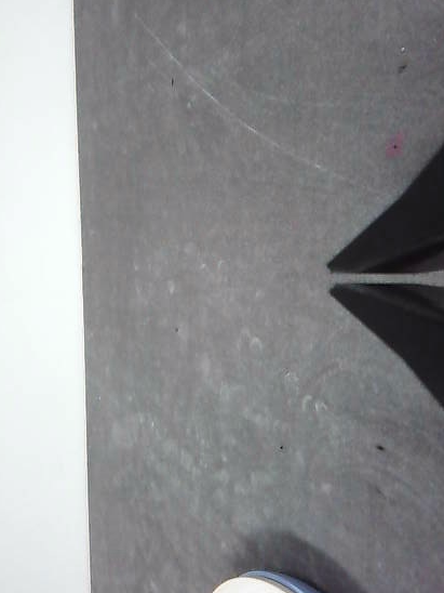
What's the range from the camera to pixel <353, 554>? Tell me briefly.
0.289 m, roughly.
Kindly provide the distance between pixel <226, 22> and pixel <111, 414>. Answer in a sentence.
That's roughly 0.468 m.
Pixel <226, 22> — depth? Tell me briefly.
Roughly 0.361 m from the viewpoint.
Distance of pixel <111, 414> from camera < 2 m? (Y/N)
Y
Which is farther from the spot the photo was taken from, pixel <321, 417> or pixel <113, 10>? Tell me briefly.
Pixel <113, 10>.
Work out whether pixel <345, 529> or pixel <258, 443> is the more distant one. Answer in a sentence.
The farther one is pixel <258, 443>.
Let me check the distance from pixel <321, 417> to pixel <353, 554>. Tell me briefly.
Around 0.078 m.
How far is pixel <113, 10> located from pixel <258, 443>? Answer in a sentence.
I'd say 0.489 m.
